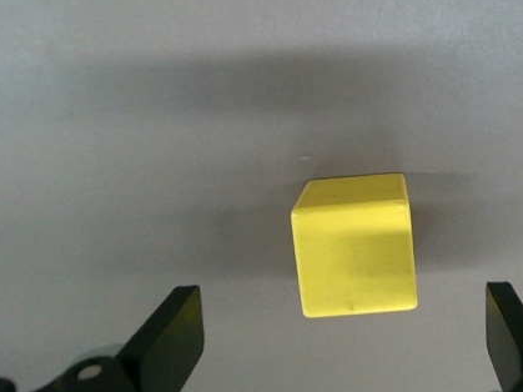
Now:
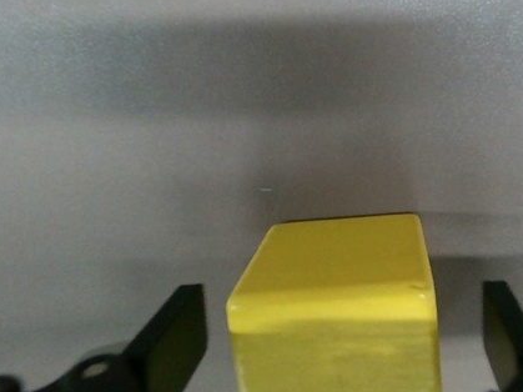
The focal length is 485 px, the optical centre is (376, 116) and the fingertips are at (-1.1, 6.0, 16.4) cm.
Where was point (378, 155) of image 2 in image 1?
[378, 136]
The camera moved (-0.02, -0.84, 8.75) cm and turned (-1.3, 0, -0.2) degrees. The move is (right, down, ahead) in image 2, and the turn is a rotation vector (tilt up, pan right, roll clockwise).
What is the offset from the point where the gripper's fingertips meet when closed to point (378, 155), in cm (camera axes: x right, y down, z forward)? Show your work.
Same point in image 1: (378, 136)
Lens distortion: small
Without the rotation = (378, 136) rotated by (1.3, 0, 0.2) degrees = (378, 125)
Disparity in y = 125 − 155 = -30 px
Pixels from centre = 125 − 116 = 9 px
Depth = (focal length × move down − pixels from centre × move ahead) ÷ disparity = (485 × (-0.84) − 9 × 8.75) ÷ (-30) = (-407.4 − 78.75) ÷ (-30) = -486.15 ÷ (-30) = 16.2 cm
Right of the camera = (x − centre x) × depth ÷ focal length = (378 − 376) × 16.2 ÷ 485 = 0.1 cm
Down from the camera = (y − centre y) × depth ÷ focal length = (155 − 116) × 16.2 ÷ 485 = 1.3 cm
Offset = (right, down, depth) − fingertips = (0.1, 1.3, 16.2) − (-1.1, 6.0, 16.4) = (1.2, -4.7, -0.2) cm
Would the fingertips close on that exact spot? no
